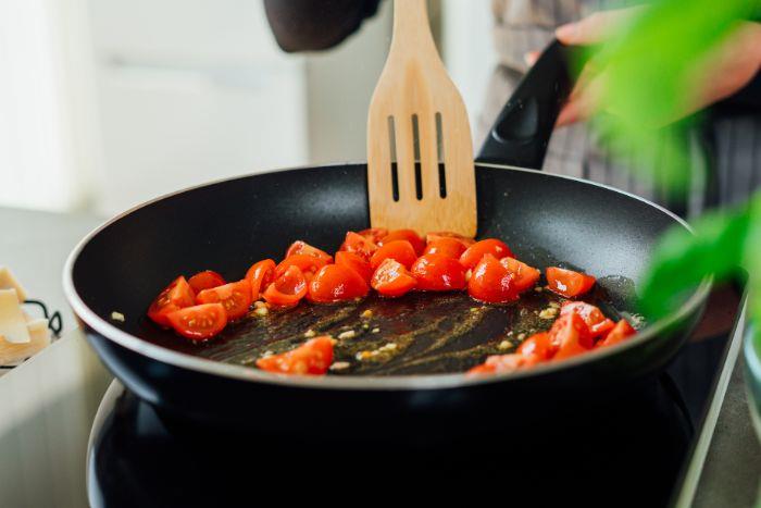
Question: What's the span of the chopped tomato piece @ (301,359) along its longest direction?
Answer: Estimated 0.032 meters.

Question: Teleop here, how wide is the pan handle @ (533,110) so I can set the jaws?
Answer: Around 0.029 meters, I'd say.

